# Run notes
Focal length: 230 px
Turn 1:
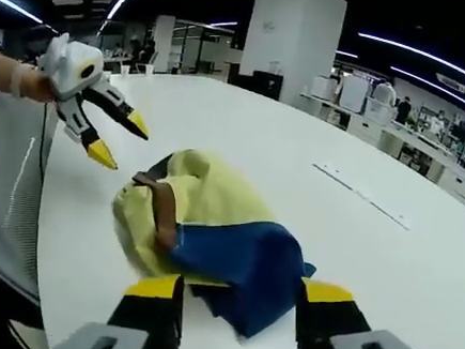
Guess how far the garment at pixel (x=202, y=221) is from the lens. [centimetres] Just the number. 21.6
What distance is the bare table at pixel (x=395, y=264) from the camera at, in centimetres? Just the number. 26.0
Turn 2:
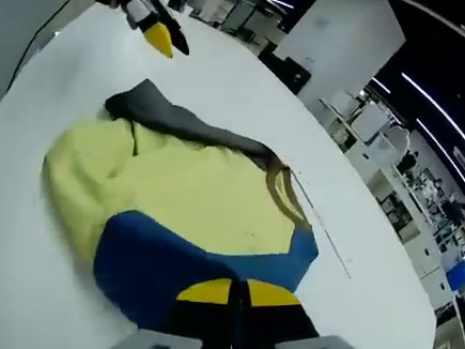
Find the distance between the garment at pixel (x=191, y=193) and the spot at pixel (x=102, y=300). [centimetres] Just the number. 15.8
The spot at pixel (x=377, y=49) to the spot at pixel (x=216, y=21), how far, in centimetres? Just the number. 418.8
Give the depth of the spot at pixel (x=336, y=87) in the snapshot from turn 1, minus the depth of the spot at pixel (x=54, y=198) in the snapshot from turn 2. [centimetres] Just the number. 219.9
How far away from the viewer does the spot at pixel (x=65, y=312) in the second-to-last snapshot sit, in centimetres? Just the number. 13.0
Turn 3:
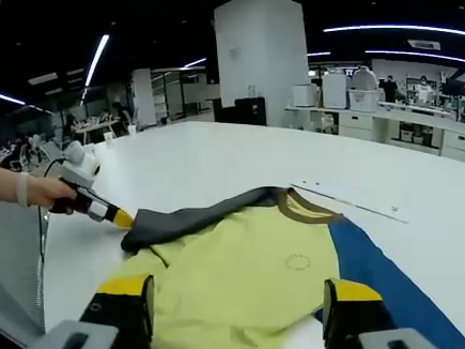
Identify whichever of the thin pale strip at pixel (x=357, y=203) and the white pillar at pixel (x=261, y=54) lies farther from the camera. white pillar
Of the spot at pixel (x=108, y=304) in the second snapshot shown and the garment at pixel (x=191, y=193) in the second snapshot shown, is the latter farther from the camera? Yes
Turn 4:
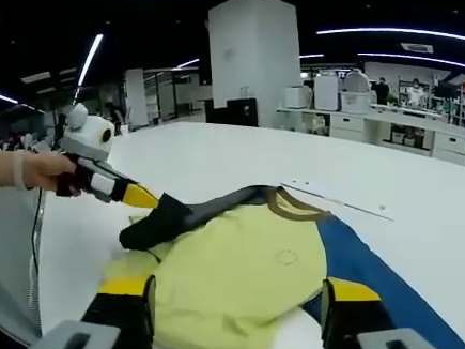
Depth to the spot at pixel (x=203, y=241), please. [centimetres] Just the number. 33.4
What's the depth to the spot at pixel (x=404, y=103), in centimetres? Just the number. 411.8
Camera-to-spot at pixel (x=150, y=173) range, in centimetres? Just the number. 70.1
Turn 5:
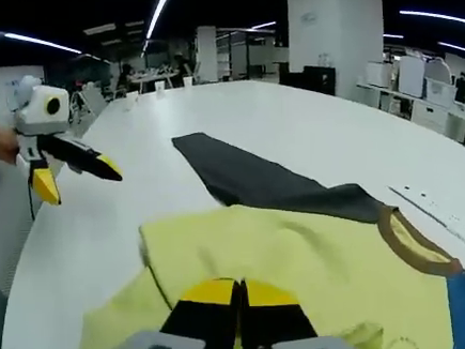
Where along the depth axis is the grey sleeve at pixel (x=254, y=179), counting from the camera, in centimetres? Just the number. 34.2
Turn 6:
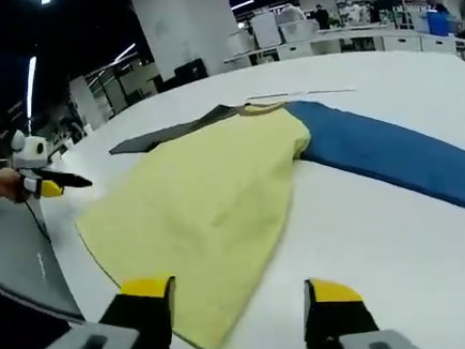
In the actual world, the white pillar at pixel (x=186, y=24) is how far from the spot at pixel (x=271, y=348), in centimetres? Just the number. 315.8
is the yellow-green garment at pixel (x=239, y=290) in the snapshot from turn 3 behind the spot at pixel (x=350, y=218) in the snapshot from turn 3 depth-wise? No
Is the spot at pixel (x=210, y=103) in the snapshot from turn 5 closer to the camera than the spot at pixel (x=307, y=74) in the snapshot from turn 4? Yes
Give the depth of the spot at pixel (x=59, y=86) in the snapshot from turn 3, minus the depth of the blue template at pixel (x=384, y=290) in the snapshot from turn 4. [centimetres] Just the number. 431.7
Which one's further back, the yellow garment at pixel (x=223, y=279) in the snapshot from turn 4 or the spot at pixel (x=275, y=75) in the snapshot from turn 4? spot at pixel (x=275, y=75) in the snapshot from turn 4
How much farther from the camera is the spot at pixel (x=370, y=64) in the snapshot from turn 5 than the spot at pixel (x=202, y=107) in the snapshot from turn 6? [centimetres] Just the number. 123.5
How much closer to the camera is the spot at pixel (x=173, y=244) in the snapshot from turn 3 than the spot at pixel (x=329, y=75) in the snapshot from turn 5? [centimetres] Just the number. 190.0
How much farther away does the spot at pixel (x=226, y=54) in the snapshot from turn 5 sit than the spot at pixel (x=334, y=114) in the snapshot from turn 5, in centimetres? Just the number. 492.1
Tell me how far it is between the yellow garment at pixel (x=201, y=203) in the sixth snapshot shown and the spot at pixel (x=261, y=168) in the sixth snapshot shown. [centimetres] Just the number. 8.2
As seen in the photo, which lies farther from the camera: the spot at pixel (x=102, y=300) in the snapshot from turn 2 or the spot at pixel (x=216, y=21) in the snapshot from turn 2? spot at pixel (x=216, y=21) in the snapshot from turn 2
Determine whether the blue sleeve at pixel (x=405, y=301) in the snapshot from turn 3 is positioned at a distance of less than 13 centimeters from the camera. No
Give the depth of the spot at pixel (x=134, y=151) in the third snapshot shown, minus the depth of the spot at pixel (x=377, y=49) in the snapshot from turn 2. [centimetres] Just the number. -129.1
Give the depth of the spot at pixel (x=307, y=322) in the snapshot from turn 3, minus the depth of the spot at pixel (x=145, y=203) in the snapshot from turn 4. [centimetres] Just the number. -8.8
